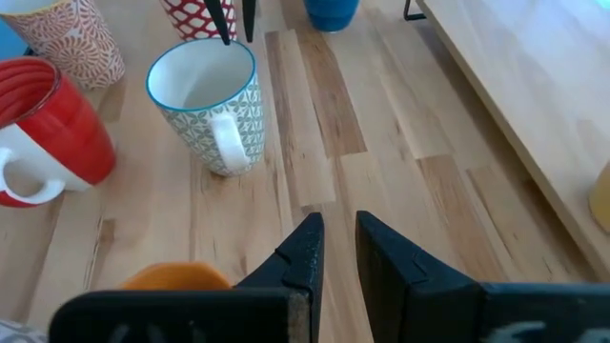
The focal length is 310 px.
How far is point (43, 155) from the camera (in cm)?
24.6
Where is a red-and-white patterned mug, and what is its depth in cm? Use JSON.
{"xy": [60, 25], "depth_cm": 31.2}
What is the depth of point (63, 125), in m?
0.246
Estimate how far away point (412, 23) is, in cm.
43.8
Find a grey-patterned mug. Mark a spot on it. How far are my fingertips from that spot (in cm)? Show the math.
Where the fingertips would meet: pixel (340, 224), depth ~ 10.9 cm
Grey-patterned mug: pixel (202, 80), depth ~ 27.9 cm
Ahead = object depth - fingertip depth = 27.9 - 10.9 = 17.0 cm
Right of the fingertips ~ -10.8 cm
Down from the fingertips ~ -10.1 cm
Distance = sqrt(ahead**2 + right**2 + down**2) = sqrt(17.0**2 + (-10.8)**2 + (-10.1)**2) = 22.5 cm
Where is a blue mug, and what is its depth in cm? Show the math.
Location: (335, 19)
Opposite edges: (309, 16), (353, 16)
Apparent size = 353 - 309 = 44 px
True size ~ 5.9 cm
Depth = focal length * true size / apparent size = 310 * 5.9 / 44 = 41.6 cm
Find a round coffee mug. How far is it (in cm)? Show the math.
Location: (55, 144)
Opposite edges: (57, 69), (57, 194)
Apparent size = 194 - 69 = 125 px
True size ~ 10.7 cm
Depth = focal length * true size / apparent size = 310 * 10.7 / 125 = 26.5 cm
